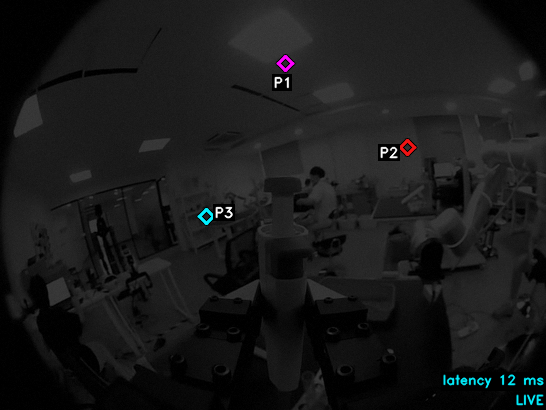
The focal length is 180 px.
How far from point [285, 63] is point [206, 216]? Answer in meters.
4.18

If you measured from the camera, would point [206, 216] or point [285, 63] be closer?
point [285, 63]

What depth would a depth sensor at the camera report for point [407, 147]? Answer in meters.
3.88

